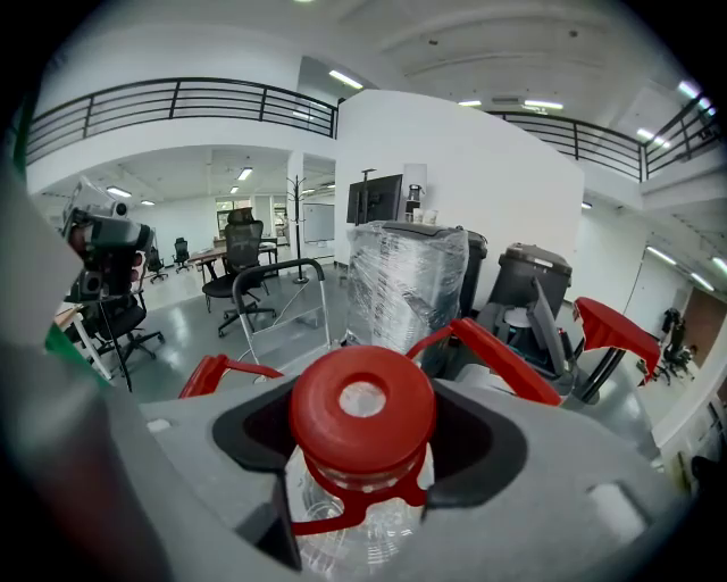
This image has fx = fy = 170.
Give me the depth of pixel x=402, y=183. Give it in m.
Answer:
1.87
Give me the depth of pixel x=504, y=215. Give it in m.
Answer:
1.48
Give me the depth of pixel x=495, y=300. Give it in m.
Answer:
1.18
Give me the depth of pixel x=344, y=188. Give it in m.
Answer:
3.08
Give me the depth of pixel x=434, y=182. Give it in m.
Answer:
1.92
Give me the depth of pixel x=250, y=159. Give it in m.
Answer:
2.92
